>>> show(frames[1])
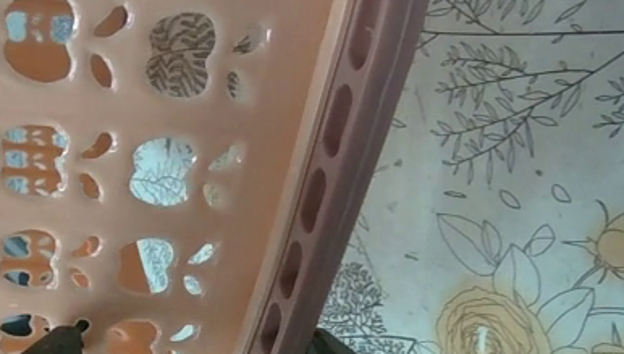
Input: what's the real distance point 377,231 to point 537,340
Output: roughly 66 millimetres
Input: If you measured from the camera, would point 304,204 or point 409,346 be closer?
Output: point 304,204
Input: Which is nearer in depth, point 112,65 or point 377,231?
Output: point 112,65
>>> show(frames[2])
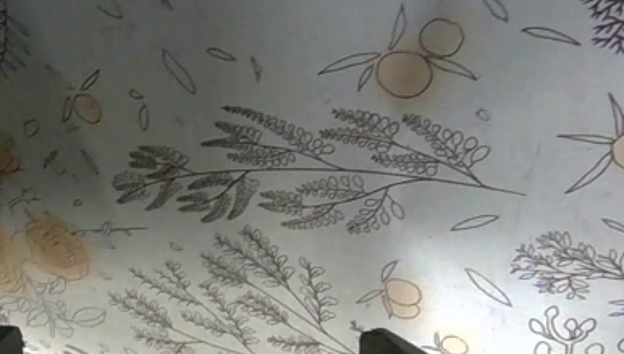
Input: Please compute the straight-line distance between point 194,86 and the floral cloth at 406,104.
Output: roughly 53 millimetres
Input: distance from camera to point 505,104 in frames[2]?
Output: roughly 151 millimetres
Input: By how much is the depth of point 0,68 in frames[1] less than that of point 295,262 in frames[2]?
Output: 88 millimetres
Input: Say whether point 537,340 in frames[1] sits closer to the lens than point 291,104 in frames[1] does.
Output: no
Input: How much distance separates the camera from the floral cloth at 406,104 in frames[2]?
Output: roughly 159 millimetres
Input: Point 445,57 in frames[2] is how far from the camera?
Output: roughly 150 millimetres
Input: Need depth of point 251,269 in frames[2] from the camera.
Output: roughly 202 millimetres
